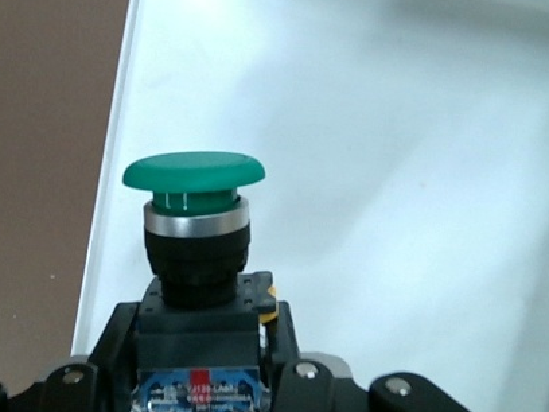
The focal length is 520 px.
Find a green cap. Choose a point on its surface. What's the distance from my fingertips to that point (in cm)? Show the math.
Where the fingertips would meet: at (201, 327), depth ≈ 16.4 cm
Green cap: at (186, 182), depth ≈ 13.5 cm
Ahead = object depth - fingertip depth = 13.5 - 16.4 = -2.9 cm
Right of the fingertips ≈ -0.2 cm
Down from the fingertips ≈ -4.8 cm
Total distance = √(ahead² + right² + down²) = √((-2.9)² + (-0.2)² + (-4.8)²) = 5.6 cm
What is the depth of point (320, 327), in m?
0.23
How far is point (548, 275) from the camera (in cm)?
22.5
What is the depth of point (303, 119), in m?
0.22
